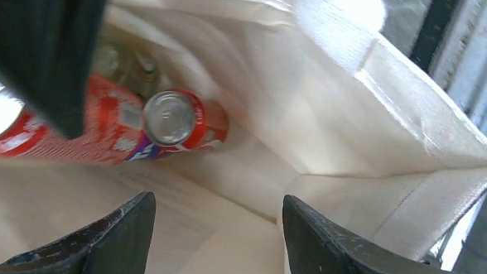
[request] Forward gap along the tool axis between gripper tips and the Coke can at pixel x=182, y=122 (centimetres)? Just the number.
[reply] 14.4
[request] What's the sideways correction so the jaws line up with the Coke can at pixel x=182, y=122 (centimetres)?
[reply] left by 4.0
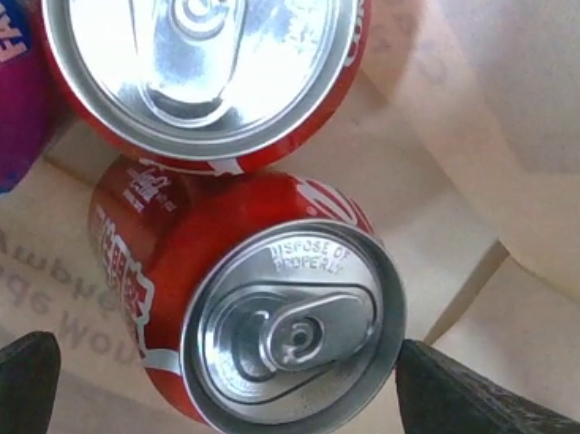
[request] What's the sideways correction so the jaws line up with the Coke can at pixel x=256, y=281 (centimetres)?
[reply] right by 0.4
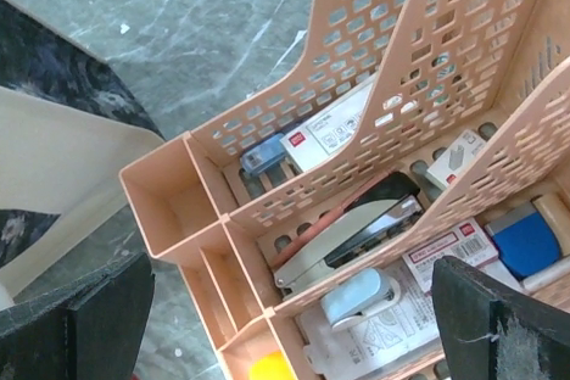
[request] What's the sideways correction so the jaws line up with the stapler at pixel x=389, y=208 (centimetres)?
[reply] right by 6.9
